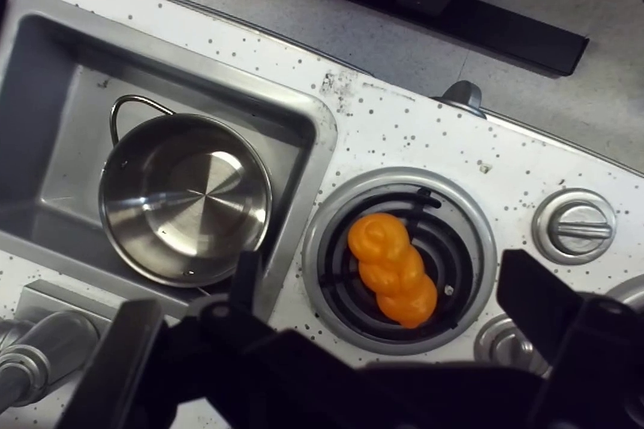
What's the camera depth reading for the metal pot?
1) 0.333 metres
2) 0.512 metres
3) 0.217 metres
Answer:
1)
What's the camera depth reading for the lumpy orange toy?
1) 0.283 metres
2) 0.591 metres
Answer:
1)
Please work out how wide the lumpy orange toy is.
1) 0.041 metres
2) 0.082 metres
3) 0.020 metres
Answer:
1)
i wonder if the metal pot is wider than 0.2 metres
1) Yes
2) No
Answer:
2)
